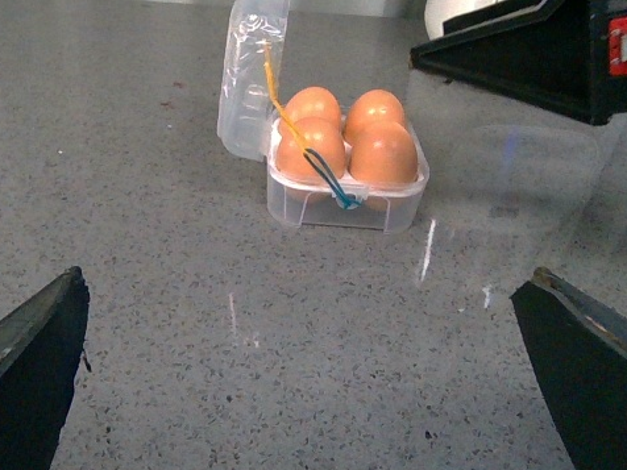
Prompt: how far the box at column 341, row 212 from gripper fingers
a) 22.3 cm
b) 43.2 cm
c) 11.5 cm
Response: a

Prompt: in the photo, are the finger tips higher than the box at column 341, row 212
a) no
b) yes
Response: a

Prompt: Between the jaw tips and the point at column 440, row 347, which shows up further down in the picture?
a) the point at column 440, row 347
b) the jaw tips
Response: a

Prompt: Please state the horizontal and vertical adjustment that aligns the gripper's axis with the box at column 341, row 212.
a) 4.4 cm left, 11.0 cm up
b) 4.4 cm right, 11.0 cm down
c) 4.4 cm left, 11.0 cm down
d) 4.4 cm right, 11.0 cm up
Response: b

